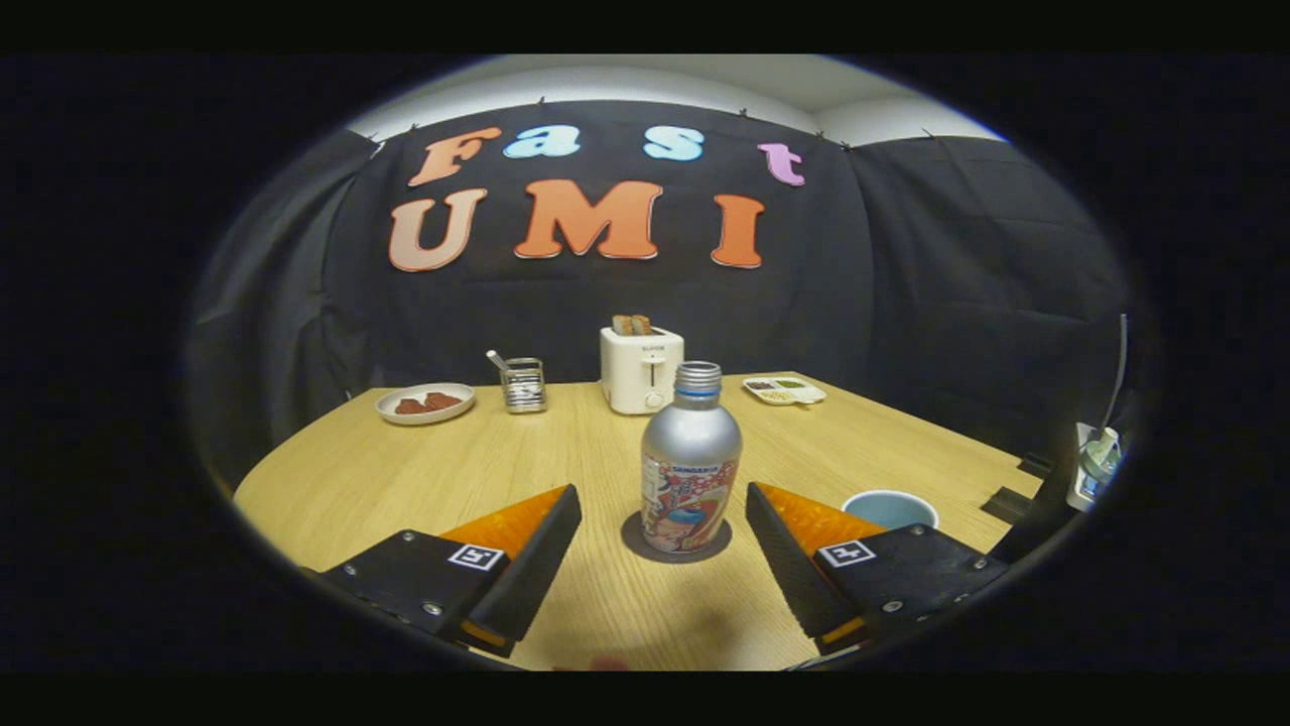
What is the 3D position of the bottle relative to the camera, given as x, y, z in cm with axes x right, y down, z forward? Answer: (2.3, 4.4, 18.7)
